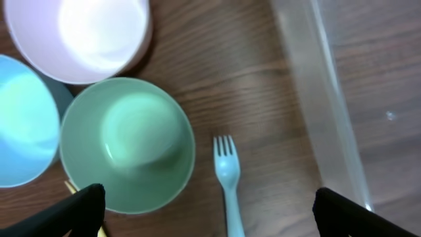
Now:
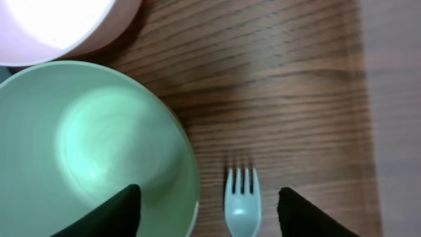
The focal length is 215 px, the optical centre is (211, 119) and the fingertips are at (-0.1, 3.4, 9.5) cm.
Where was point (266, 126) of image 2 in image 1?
[234, 109]
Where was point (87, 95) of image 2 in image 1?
[122, 99]
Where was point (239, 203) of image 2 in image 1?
[223, 162]
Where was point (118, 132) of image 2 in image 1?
[142, 122]
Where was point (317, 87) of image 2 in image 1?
[263, 81]
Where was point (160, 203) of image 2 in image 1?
[166, 169]
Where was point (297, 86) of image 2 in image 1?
[251, 81]
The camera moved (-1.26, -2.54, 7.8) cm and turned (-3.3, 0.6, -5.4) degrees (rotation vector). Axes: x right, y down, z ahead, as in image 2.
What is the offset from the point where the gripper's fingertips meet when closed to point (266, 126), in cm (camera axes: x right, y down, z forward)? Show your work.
Same point in image 1: (234, 109)
Lens distortion: small
Corrected for the turn = (234, 109) rotated by (3.3, -0.6, 5.4) degrees = (233, 99)
Disparity in x = 233 - 266 = -33 px
Pixels from centre = 233 - 211 = 22 px
Depth = (focal length * move right - pixels from centre * move ahead) / disparity = (215 * (-1.26) - 22 * 7.8) / (-33) = (-270.9 - 171.6) / (-33) = -442.5 / (-33) = 13.4 cm
Right of the camera = (x - centre x) * depth / focal length = (266 - 211) * 13.4 / 215 = 3.4 cm
Down from the camera = (y - centre y) * depth / focal length = (126 - 119) * 13.4 / 215 = 0.4 cm
From the fingertips = (right, down, depth) - fingertips = (3.4, 0.4, 13.4) - (-0.1, 3.4, 9.5) = (3.5, -3.0, 3.9) cm
Is that point where the fingertips would close? no
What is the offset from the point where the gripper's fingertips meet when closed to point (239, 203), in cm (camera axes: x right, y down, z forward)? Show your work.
Same point in image 1: (223, 162)
Lens distortion: small
Corrected for the turn = (223, 162) rotated by (3.3, -0.6, 5.4) degrees = (217, 150)
Disparity in y = 150 - 203 = -53 px
Pixels from centre = 150 - 119 = 31 px
Depth = (focal length * move down - pixels from centre * move ahead) / disparity = (215 * (-2.54) - 31 * 7.8) / (-53) = (-546.1 - 241.8) / (-53) = -787.9 / (-53) = 14.9 cm
Right of the camera = (x - centre x) * depth / focal length = (239 - 211) * 14.9 / 215 = 1.9 cm
Down from the camera = (y - centre y) * depth / focal length = (203 - 119) * 14.9 / 215 = 5.8 cm
From the fingertips = (right, down, depth) - fingertips = (1.9, 5.8, 14.9) - (-0.1, 3.4, 9.5) = (2.0, 2.4, 5.4) cm
Is that point where the fingertips would close? no
